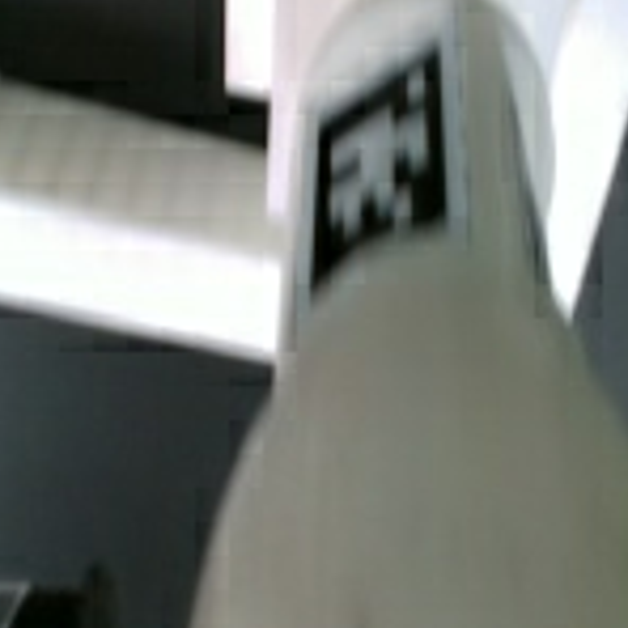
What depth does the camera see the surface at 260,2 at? The camera is 185mm from the surface at 260,2.
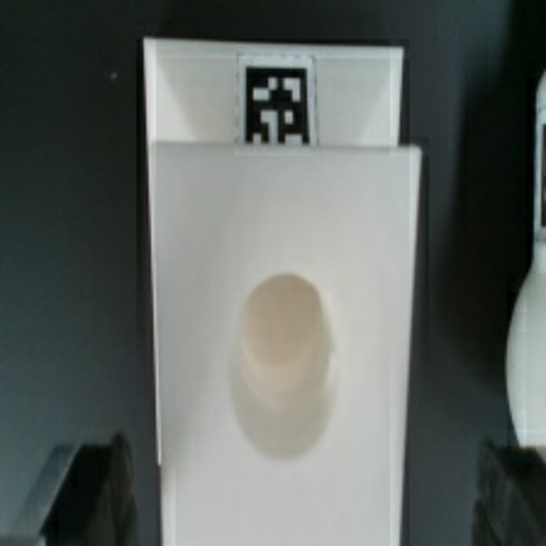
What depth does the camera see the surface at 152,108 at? The camera is 135mm from the surface at 152,108.
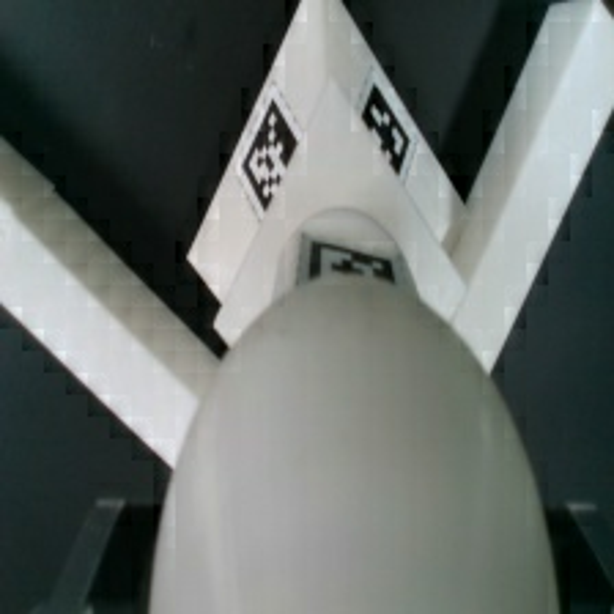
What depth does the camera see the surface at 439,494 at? The camera is 66mm from the surface at 439,494.
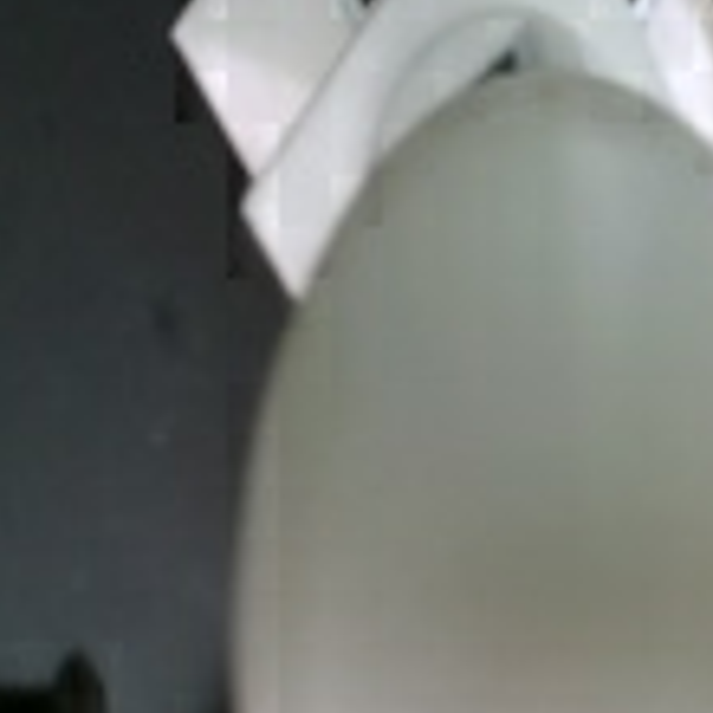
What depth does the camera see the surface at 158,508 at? The camera is 237mm from the surface at 158,508.
